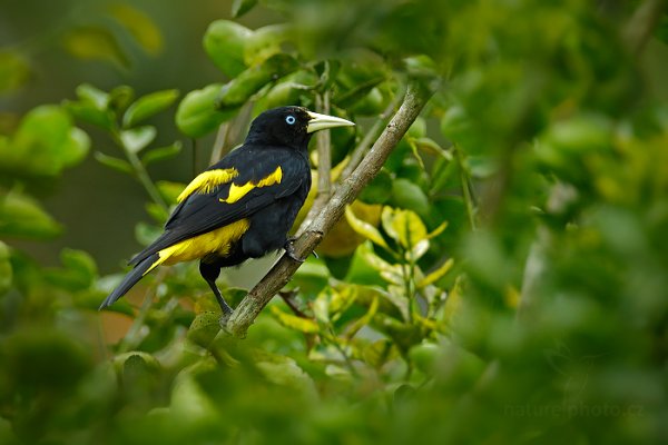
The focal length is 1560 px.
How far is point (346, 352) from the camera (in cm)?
105.5
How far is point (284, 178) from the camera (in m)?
1.358
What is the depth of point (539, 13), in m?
0.663
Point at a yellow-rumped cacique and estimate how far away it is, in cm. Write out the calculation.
Position in the image: (238, 200)
Edges: (100, 307), (332, 116)
Apparent span = sqrt((332 - 100)**2 + (307 - 116)**2) = 301 px
True span ~ 26.0 cm
Distance = focal length * true span / apparent span = 1560 * 26.0 / 301 = 134.8 cm
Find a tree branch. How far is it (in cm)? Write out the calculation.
Position in the image: (330, 210)
Edges: (232, 333), (434, 86)
Apparent span = sqrt((434 - 232)**2 + (333 - 86)**2) = 319 px
True span ~ 21.7 cm
Distance = focal length * true span / apparent span = 1560 * 21.7 / 319 = 106.1 cm
